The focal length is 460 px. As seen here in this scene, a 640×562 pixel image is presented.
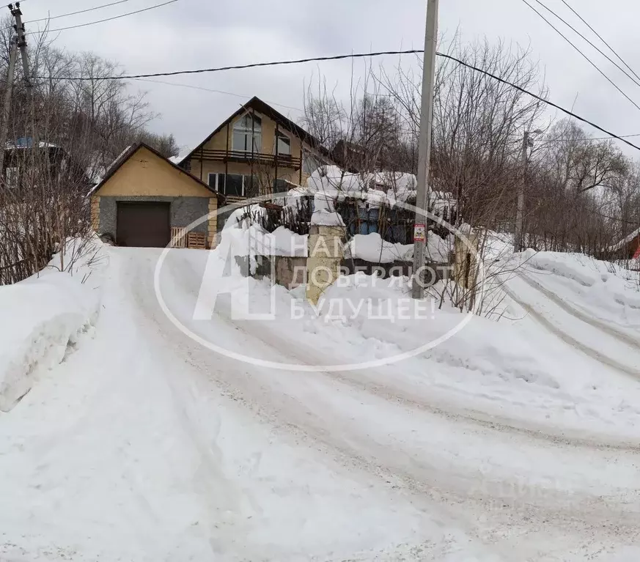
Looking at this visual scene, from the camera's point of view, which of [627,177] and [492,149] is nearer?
[492,149]

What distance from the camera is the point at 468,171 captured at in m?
8.50

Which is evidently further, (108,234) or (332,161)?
(108,234)

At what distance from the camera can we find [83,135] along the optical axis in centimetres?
1352

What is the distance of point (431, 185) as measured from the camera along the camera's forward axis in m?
9.13

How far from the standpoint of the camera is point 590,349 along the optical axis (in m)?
8.16

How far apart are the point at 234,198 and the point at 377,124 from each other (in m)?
17.6

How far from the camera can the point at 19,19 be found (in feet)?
43.1

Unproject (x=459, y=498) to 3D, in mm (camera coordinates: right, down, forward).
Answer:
(1053, 1646, 3516)

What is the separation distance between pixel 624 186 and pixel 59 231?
36.3 m

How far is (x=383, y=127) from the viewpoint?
9867 millimetres

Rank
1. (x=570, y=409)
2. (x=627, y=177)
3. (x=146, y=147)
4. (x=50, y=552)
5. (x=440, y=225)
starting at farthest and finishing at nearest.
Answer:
1. (x=627, y=177)
2. (x=146, y=147)
3. (x=440, y=225)
4. (x=570, y=409)
5. (x=50, y=552)

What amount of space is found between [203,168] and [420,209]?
2229 cm

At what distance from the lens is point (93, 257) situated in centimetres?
912

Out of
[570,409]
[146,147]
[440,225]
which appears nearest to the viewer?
[570,409]

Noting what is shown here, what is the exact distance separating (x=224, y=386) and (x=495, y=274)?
519 cm

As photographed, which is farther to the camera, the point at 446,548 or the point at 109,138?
the point at 109,138

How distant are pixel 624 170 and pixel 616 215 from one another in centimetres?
2203

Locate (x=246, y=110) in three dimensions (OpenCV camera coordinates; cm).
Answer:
(-415, -967, 2633)

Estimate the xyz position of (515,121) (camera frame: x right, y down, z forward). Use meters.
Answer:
(4.00, -3.28, 9.54)

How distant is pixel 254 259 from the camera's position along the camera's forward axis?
10797 mm

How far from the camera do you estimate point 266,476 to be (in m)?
3.69

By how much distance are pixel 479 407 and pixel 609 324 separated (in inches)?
269
